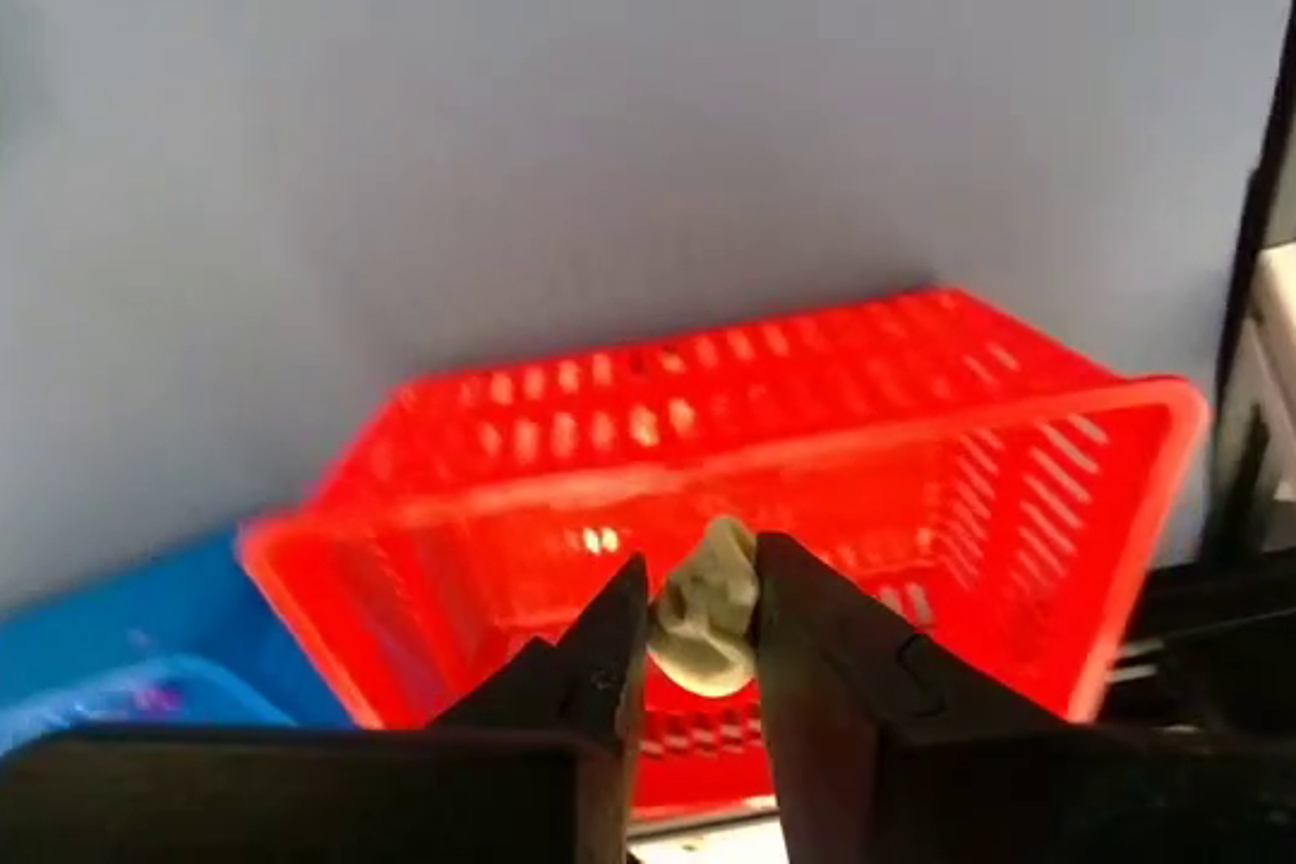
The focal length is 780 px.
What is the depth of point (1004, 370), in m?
0.128
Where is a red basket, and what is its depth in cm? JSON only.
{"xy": [889, 428], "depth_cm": 11.7}
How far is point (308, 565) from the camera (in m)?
0.136
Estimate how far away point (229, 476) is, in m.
0.196
